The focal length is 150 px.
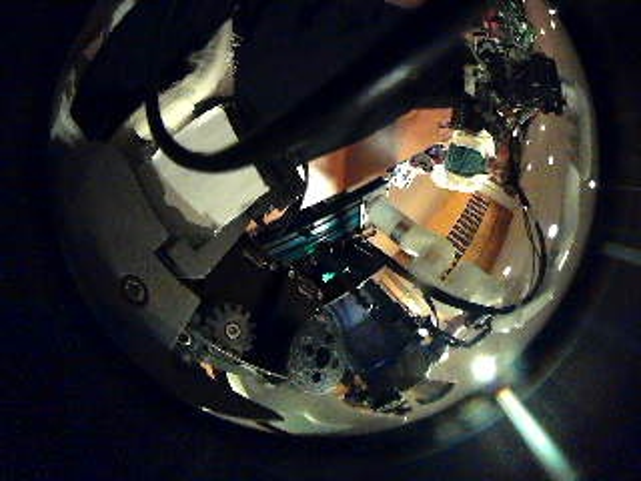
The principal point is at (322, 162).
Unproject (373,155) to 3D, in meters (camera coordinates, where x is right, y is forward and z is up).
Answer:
(0.117, 0.340, 0.016)

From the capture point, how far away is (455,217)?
146.38 inches

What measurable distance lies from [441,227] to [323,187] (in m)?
5.457

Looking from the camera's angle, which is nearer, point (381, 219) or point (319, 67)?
point (319, 67)

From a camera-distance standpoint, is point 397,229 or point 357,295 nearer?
point 357,295

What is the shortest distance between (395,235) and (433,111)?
418 mm

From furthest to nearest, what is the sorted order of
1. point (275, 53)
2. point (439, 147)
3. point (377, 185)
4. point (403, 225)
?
point (439, 147) → point (377, 185) → point (403, 225) → point (275, 53)

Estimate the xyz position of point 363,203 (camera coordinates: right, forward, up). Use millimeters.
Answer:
(135, 482, -136)

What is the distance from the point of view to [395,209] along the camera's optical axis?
462mm

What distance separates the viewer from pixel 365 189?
0.499 meters

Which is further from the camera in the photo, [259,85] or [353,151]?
[353,151]

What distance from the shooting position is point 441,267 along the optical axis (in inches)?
10.06

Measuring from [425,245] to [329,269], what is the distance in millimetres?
344

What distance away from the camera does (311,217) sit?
1.395ft

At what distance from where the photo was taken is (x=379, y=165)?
14.41 inches

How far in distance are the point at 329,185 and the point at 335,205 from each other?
0.568 ft

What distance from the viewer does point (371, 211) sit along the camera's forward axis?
1.611 ft

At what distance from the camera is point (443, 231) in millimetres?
3632

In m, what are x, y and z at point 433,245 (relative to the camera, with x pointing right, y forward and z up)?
(0.297, 0.313, -0.223)

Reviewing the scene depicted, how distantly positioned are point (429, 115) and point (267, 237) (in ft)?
1.998

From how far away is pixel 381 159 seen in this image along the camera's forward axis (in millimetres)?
361

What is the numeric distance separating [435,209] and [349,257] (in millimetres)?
5225

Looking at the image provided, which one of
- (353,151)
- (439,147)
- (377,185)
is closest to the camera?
(353,151)
